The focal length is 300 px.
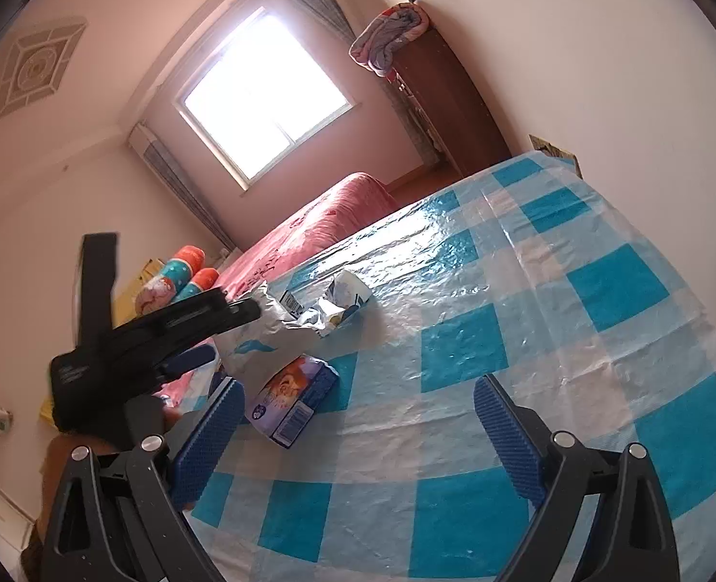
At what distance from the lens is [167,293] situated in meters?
1.844

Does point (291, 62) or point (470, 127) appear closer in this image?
point (470, 127)

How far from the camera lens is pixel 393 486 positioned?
0.440 ft

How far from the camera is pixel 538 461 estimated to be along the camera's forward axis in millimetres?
58

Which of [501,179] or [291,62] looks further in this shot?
[291,62]

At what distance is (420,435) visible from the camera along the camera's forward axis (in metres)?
0.151

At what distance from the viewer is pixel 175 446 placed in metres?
0.066

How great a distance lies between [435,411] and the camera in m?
0.157

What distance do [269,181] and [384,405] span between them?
296.9 cm

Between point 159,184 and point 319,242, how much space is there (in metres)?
3.035

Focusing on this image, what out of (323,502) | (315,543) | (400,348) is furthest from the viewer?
(400,348)

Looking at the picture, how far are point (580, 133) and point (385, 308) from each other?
69.5 centimetres

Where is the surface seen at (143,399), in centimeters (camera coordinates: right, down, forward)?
(-13.1, 6.5, 13.7)

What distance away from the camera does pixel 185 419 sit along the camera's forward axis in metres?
0.079

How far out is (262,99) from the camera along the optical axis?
231.0 cm

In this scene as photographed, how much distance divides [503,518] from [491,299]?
14.4cm

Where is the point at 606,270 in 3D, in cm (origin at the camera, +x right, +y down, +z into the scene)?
(16.0, -1.4, 14.1)

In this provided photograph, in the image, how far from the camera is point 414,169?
248.8 centimetres

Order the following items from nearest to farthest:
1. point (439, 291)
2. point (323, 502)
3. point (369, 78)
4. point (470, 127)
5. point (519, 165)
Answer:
point (323, 502) → point (439, 291) → point (519, 165) → point (470, 127) → point (369, 78)

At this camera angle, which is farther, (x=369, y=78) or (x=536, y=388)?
(x=369, y=78)

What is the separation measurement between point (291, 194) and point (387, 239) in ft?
8.820

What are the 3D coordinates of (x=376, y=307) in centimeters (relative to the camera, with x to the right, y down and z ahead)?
(1.7, 1.5, 27.4)

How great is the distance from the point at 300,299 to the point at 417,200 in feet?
6.245
